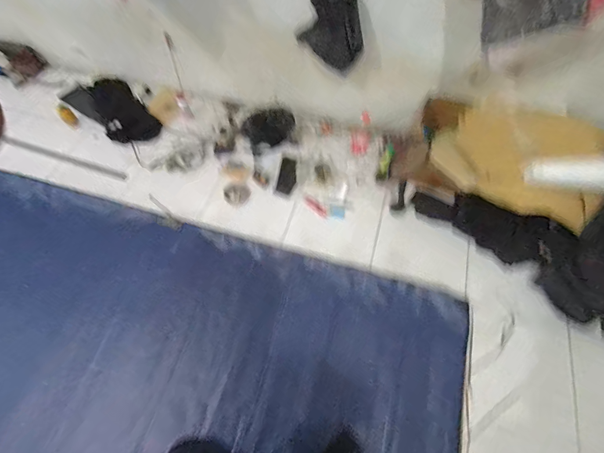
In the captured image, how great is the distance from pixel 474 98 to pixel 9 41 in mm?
2324

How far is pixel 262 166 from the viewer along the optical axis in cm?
165.3

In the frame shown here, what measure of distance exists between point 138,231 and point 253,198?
0.526m

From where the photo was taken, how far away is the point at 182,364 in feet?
4.150

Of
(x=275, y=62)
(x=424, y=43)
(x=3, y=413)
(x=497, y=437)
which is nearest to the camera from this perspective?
(x=3, y=413)

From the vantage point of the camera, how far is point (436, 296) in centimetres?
130.3

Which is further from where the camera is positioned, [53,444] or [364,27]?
[364,27]

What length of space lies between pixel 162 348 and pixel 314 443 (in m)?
0.650

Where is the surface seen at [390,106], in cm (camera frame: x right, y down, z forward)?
(42.5, -57.8, 163.0)

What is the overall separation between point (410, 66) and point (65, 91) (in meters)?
1.901

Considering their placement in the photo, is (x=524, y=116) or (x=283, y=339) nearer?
(x=283, y=339)

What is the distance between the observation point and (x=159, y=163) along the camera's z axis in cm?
170.7

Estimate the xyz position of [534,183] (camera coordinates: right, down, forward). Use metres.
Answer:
(0.951, -0.176, 1.386)

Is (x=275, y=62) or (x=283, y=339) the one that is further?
(x=275, y=62)

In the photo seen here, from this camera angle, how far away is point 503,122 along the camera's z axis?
1.562 metres

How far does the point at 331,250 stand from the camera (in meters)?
1.651

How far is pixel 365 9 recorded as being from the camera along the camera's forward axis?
1348 millimetres

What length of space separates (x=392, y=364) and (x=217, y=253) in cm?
81.2

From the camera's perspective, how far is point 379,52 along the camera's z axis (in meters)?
1.480

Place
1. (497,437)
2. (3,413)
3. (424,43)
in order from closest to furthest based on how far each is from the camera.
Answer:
(3,413) → (497,437) → (424,43)

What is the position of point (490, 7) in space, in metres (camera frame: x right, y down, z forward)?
(0.545, -0.633, 0.980)

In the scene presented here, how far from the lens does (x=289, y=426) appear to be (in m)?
1.160

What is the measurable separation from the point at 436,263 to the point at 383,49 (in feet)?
3.195
